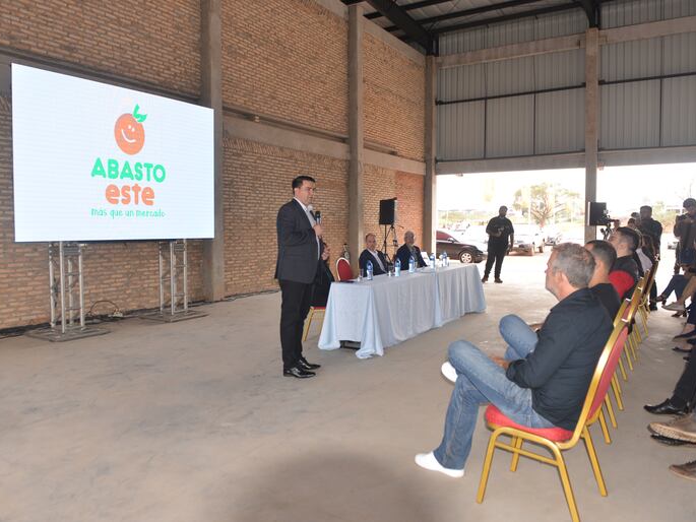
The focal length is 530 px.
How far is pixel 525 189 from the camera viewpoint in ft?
134

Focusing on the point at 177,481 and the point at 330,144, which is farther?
the point at 330,144

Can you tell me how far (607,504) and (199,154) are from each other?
6247 millimetres

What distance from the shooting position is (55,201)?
17.7 ft

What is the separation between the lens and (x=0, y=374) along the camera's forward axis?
429cm

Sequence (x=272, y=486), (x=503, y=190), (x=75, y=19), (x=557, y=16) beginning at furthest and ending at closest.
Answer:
(x=503, y=190) > (x=557, y=16) > (x=75, y=19) > (x=272, y=486)

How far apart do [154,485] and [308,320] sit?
3.47 metres

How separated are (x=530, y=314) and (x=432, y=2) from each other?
8.83m

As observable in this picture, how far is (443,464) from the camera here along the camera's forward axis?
2.56 m

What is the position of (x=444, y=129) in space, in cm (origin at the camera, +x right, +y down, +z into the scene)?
(280, -382, 1530)

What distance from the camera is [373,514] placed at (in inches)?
87.8

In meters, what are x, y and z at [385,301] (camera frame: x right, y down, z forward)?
(0.37, 0.39, 5.15)

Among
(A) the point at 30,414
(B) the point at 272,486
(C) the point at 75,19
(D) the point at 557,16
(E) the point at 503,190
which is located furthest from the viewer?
(E) the point at 503,190

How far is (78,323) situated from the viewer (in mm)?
6383

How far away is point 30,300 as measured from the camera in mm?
5984

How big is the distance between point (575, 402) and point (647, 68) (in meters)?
13.2

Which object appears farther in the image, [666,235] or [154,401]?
[666,235]

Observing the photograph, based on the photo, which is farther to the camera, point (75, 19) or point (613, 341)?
point (75, 19)

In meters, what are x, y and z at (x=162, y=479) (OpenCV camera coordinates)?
(-0.90, 1.06, 2.53)

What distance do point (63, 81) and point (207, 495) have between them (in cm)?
480

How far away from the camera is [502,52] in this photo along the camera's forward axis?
14.1 m

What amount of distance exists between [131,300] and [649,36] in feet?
41.7

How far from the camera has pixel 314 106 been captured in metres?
10.7
